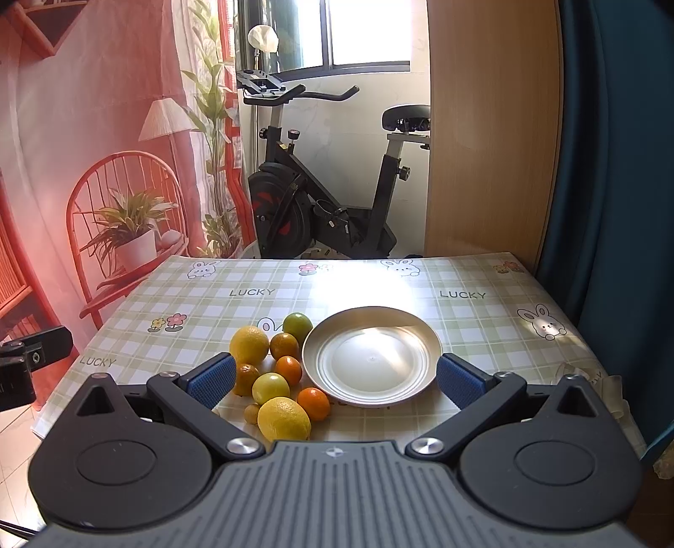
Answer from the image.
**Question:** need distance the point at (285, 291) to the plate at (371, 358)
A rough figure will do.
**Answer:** 24 centimeters

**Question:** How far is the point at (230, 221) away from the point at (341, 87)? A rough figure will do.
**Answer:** 80 centimeters

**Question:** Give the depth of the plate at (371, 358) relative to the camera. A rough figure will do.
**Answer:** 43 centimeters

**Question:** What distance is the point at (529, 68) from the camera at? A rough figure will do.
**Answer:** 45 centimeters

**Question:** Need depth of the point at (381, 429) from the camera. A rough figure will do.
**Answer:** 34 centimeters

